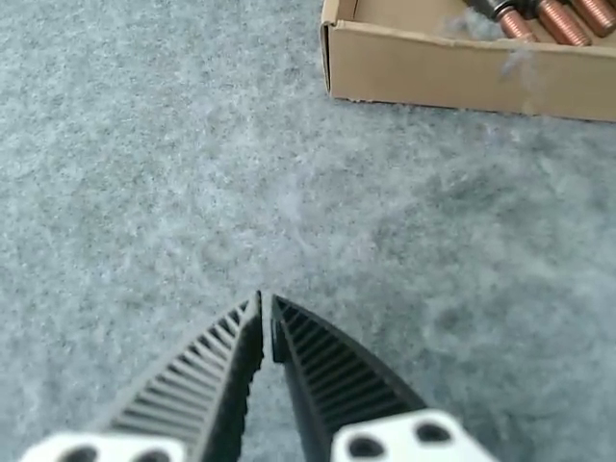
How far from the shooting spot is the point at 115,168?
0.201 meters

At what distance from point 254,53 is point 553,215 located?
0.154 metres

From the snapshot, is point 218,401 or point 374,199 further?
point 374,199

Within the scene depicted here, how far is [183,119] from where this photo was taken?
206mm

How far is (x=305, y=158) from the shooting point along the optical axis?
188 mm

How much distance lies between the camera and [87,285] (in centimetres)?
18.0

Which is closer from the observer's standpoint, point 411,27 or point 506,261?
point 506,261

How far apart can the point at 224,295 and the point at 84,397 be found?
2.50 inches

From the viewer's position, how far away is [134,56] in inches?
8.96

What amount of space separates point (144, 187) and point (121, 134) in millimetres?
34

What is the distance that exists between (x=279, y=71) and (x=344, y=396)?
16.7 cm

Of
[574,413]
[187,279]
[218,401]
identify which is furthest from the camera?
[187,279]

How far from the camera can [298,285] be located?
0.167m

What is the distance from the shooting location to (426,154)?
7.07 inches

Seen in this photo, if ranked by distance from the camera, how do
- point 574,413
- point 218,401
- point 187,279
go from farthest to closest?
point 187,279, point 574,413, point 218,401

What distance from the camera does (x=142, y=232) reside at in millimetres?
186

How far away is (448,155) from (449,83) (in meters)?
0.028

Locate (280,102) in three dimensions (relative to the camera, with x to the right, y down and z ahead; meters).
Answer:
(-0.013, -0.060, 0.202)

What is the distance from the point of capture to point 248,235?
17.8 centimetres

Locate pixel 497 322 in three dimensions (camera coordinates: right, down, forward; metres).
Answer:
(0.065, 0.031, 0.151)

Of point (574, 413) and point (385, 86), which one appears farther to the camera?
point (385, 86)

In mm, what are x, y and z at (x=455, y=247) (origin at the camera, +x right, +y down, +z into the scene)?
(55, 6, 163)

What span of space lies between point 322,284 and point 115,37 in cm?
18.1
